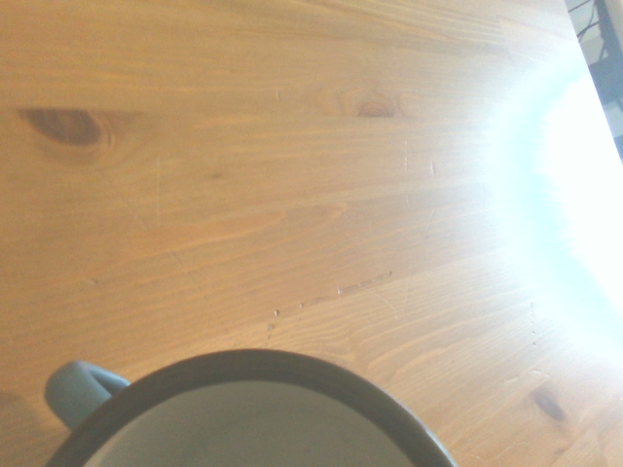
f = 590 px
depth of the spot at (18, 97): 7.8 inches
the spot at (423, 51) range from camera: 16.0 inches
the spot at (593, 448) distance from viewpoint: 16.4 inches
camera-to-spot at (328, 209) distance: 11.7 inches
